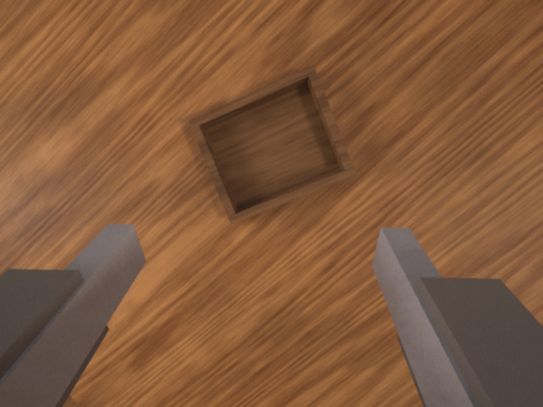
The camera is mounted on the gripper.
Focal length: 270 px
> Need depth of the point at (267, 354) from the camera.
0.230 m
> Need depth of the point at (250, 289) from the camera.
0.227 m
> Need depth of the point at (451, 49) from the camera.
0.199 m
